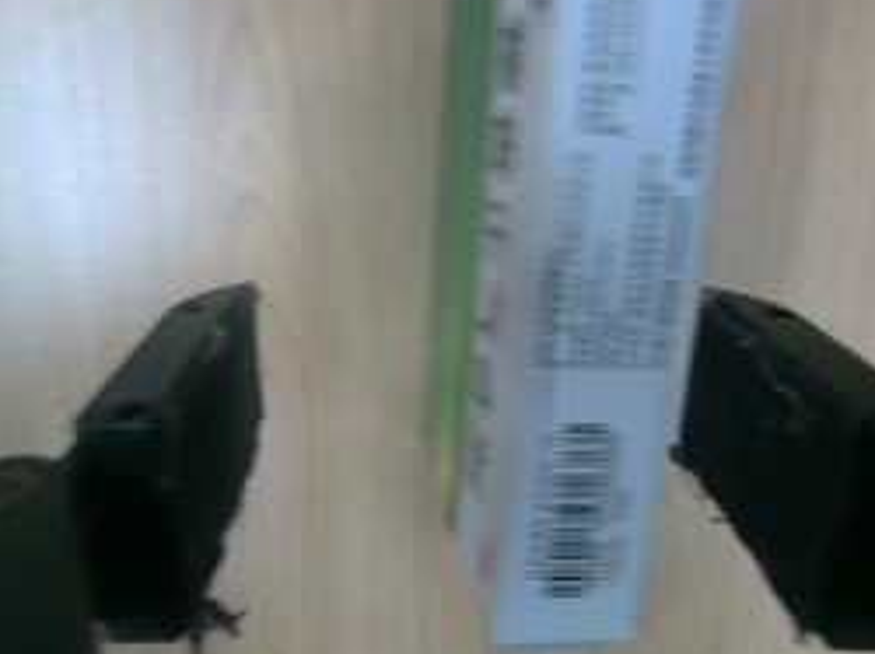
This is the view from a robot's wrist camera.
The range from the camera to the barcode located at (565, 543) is 14 centimeters.
